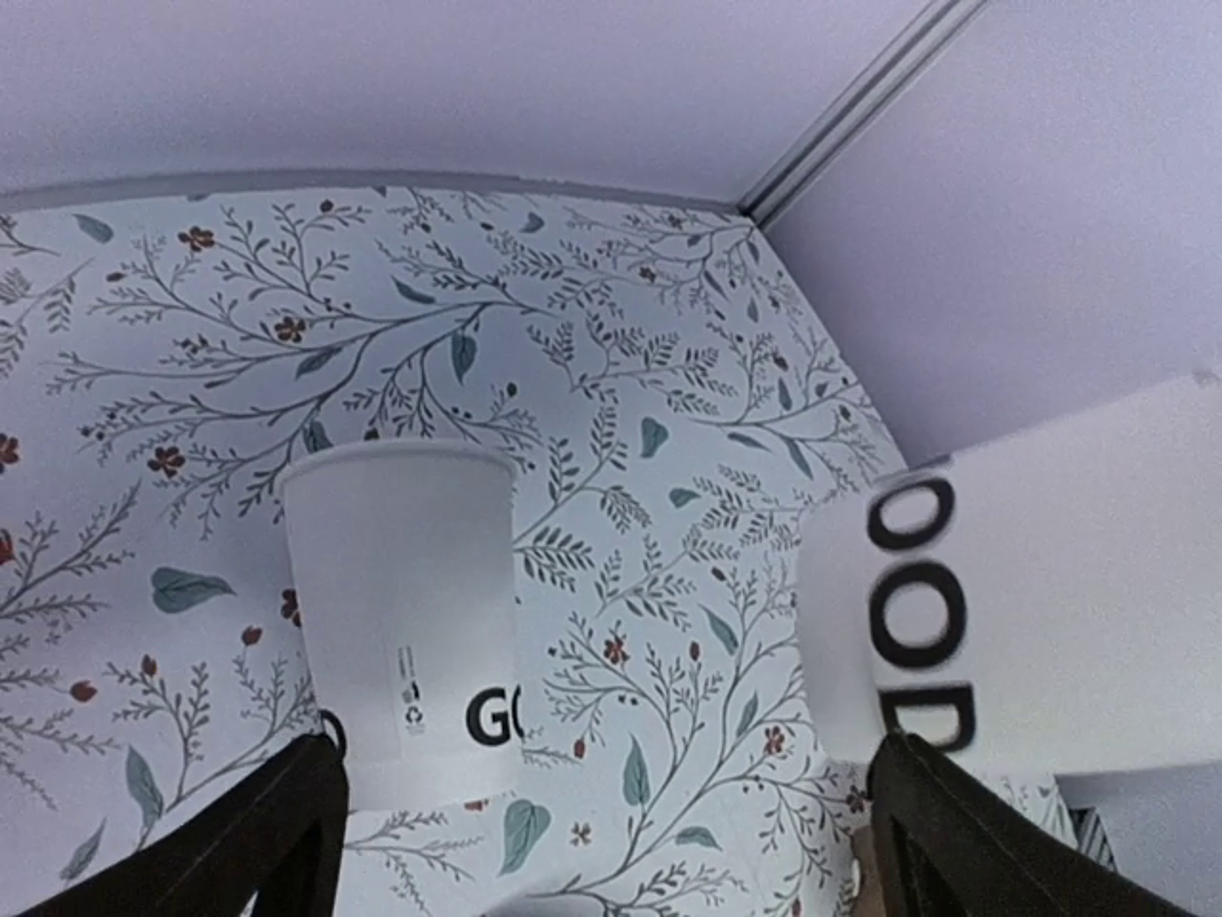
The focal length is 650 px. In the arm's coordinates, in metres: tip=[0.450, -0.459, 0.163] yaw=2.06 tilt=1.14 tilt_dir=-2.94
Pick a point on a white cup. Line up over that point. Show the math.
White cup: at (401, 524)
Going straight down, the gripper lands at: (426, 800)
Offset right in the image: about -0.024 m
Offset up in the image: about 0.073 m
Image right, in the arm's axes = (cos(yaw), sin(yaw)) = (cos(2.06), sin(2.06)) = (-0.470, 0.883)
Image up, in the arm's axes = (-sin(yaw), cos(yaw)) = (-0.883, -0.470)
Move = offset right * image right + offset up * image up = -0.024 * (-0.470, 0.883) + 0.073 * (-0.883, -0.470) = (-0.053, -0.056) m
Goal = tip + move = (0.450, -0.459) + (-0.053, -0.056) = (0.397, -0.515) m
Distance to move = sqrt((-0.053)^2 + (-0.056)^2) = 0.077 m
Already lined up (within 0.02 m)? 0.077 >= 0.02, so no
